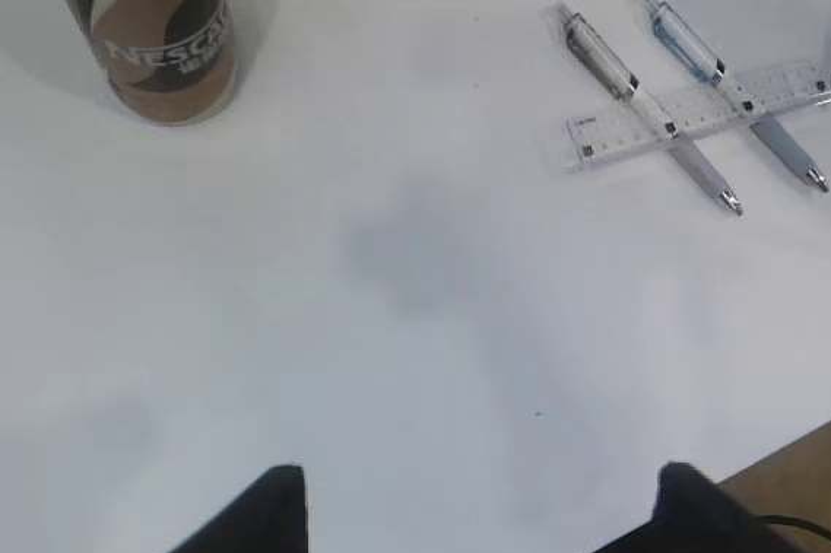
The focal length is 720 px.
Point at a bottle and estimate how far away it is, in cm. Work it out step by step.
Position in the image: (161, 59)
Edges: (98, 62), (237, 62)
Size in pixels = 237 − 98 = 139 px
True size ≈ 5.6 cm
Distance = focal length × true size / size in pixels = 720 × 5.6 / 139 = 29.0 cm
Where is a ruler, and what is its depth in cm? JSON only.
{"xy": [701, 115], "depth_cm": 39.4}
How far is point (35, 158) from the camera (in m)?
0.320
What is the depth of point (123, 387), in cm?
31.0
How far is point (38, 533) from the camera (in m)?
0.293
